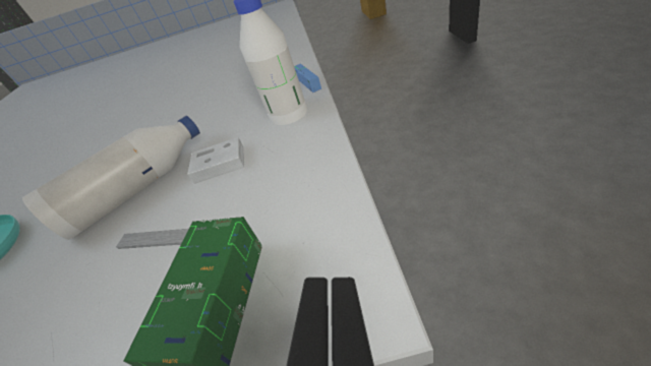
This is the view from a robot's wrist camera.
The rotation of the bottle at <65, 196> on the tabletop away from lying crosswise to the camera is 47 deg.
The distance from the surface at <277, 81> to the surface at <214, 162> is 5.0 in.
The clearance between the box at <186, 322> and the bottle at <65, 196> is 6.1 in.
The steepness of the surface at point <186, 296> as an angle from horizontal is 0 deg.
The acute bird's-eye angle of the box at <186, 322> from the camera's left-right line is 85 deg.
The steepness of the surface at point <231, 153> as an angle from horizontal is 1 deg.
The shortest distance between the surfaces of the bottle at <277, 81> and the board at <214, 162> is 2.2 in.
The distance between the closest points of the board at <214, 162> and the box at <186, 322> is 4.6 in.
